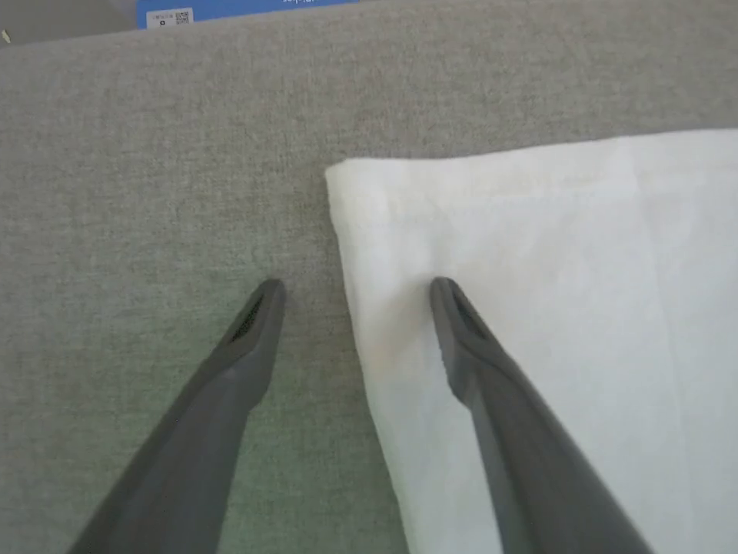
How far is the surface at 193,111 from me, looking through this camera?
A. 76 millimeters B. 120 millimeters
B
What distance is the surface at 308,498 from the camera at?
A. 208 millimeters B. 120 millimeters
B
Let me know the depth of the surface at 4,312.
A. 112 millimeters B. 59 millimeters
A
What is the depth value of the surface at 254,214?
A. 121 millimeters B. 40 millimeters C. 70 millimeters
A
